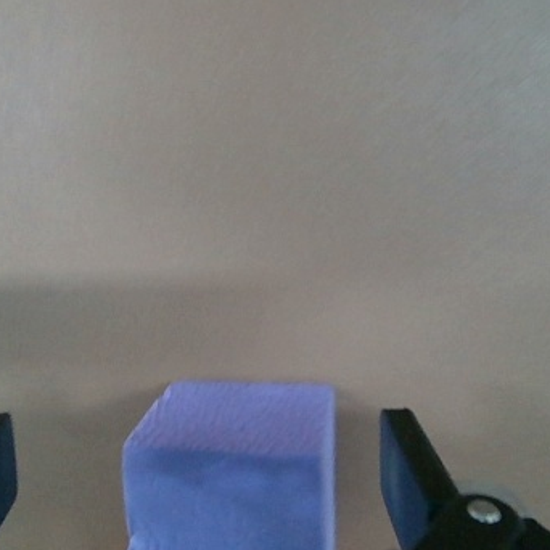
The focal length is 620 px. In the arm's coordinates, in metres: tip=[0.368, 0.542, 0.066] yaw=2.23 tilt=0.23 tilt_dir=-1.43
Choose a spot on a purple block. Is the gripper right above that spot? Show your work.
Purple block: pixel (233, 476)
Spot straight below the gripper: (244, 354)
Gap right in the image ≈ 0.007 m
Gap up in the image ≈ -0.020 m
Image right, in the arm's axes = (cos(yaw), sin(yaw)) = (cos(2.23), sin(2.23)) = (-0.612, 0.790)
Image up, in the arm's axes = (-sin(yaw), cos(yaw)) = (-0.790, -0.612)
Move = gap right * image right + gap up * image up = 0.007 * (-0.612, 0.790) + (-0.020) * (-0.790, -0.612) = (0.012, 0.018) m
New position = tip + move = (0.368, 0.542) + (0.012, 0.018) = (0.380, 0.560) m
Length of the move = sqrt(0.012^2 + 0.018^2) = 0.022 m
Lined up (within 0.02 m)? 0.022 >= 0.02, so no
